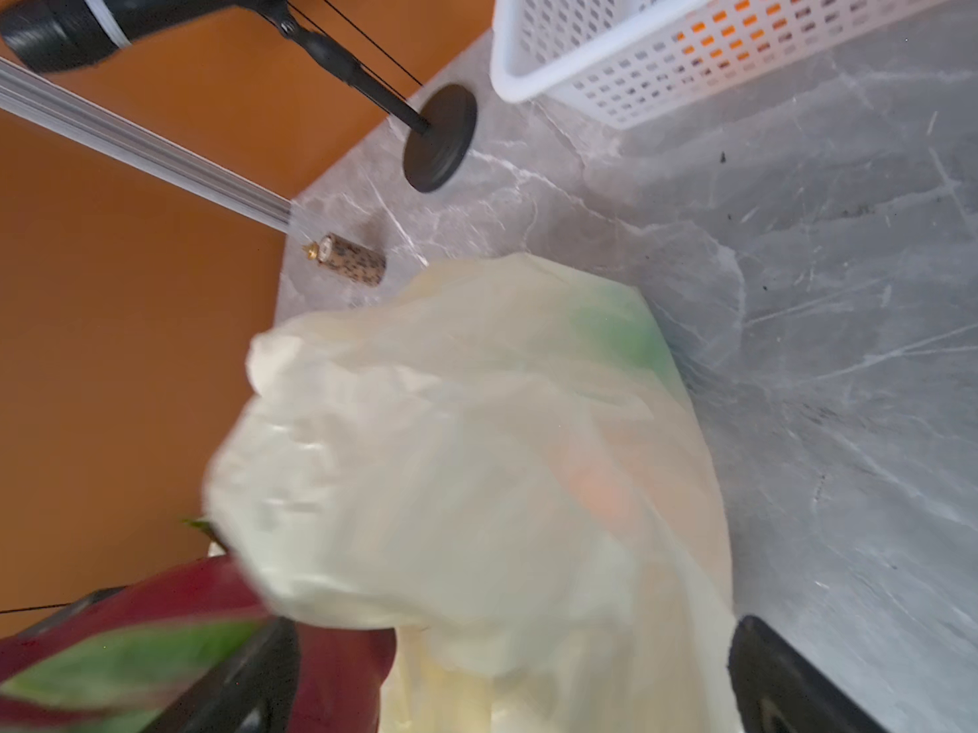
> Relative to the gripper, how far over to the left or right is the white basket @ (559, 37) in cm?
3.9 to the right
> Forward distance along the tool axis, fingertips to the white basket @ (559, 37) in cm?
33.0
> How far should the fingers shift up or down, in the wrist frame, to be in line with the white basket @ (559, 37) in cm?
15.2 up
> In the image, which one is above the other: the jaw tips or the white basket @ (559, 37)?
the white basket @ (559, 37)
